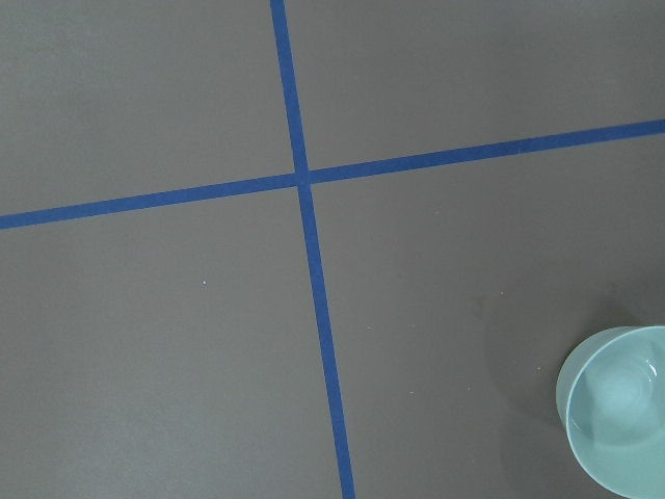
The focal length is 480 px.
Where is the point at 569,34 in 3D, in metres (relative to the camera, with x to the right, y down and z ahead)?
(0.171, -0.156, 0.347)

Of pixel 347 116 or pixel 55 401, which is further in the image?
pixel 55 401

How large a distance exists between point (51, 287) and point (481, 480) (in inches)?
14.61

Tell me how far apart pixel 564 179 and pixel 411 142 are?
0.116 meters

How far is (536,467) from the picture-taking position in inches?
14.78

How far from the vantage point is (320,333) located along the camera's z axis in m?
0.373

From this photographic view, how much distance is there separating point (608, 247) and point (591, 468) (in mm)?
160

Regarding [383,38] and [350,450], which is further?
[350,450]

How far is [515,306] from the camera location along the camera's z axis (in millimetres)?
365

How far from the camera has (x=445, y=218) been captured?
1.187 feet

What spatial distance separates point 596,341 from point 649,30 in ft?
0.743

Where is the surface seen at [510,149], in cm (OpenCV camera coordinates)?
(13.1, -7.5, 35.5)

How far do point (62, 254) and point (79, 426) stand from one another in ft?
0.459

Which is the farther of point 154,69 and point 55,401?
point 55,401

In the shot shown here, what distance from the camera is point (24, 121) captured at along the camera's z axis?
37.0 cm

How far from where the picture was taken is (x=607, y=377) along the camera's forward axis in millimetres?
363

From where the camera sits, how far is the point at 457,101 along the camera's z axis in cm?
35.4

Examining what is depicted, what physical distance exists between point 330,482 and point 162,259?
221mm

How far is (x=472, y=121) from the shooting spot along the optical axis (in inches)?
13.98

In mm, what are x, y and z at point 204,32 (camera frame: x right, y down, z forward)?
(-95, -163, 358)

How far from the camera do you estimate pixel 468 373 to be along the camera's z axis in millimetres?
371
